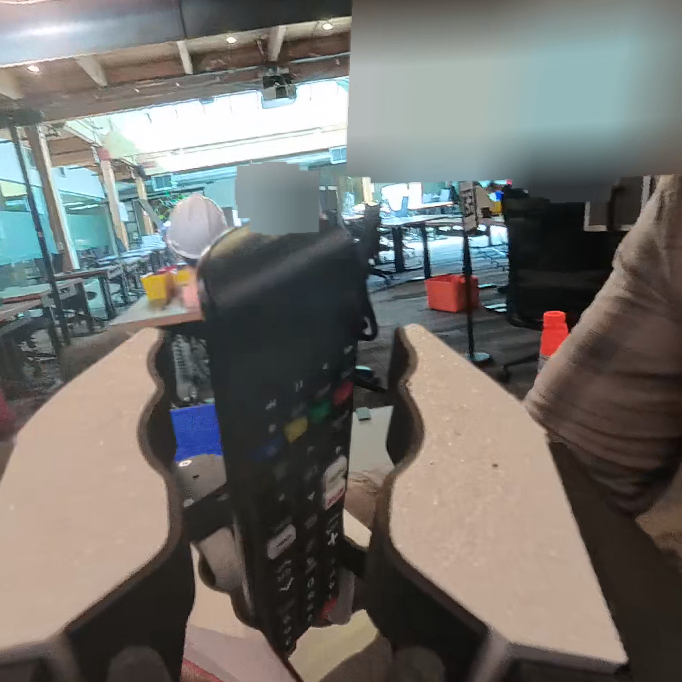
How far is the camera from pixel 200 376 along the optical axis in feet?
11.48

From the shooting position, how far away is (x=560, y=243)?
8.654ft

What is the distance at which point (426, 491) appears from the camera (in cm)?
8.2

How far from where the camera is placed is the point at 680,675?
61 millimetres

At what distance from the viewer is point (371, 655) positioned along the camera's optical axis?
38.4 cm

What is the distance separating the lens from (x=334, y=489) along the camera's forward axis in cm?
17.1

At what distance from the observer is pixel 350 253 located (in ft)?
0.44

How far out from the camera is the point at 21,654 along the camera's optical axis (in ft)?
0.18

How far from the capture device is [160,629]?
2.67 inches

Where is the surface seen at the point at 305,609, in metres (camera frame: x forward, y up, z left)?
(0.192, -0.101, 0.015)
